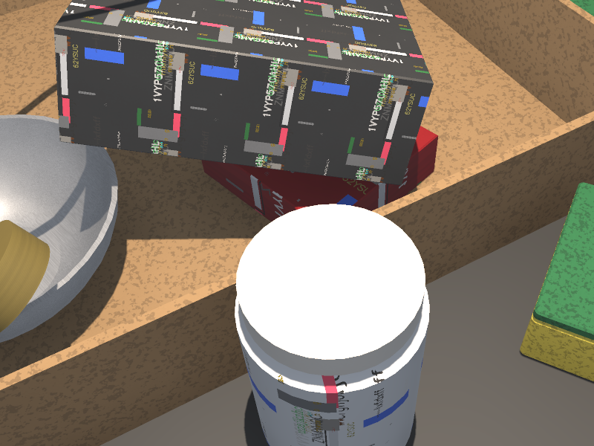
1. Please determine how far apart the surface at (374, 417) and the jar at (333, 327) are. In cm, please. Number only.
5.0
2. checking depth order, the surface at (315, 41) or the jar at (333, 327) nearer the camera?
jar at (333, 327)
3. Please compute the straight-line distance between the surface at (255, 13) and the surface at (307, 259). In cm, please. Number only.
15.5
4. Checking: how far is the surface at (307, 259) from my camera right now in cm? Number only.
24.0
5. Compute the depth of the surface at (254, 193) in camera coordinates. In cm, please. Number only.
39.2
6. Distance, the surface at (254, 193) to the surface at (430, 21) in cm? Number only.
22.4
